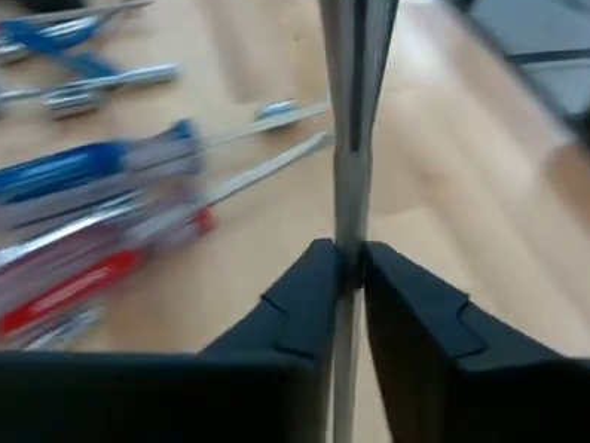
Prompt: What's the camera depth reading for the metal shaft near 355,2?
Response: roughly 0.075 m

Prompt: For pointing straight at the metal shaft near 355,2, is the needed shift up or down in the camera frame?
Response: up

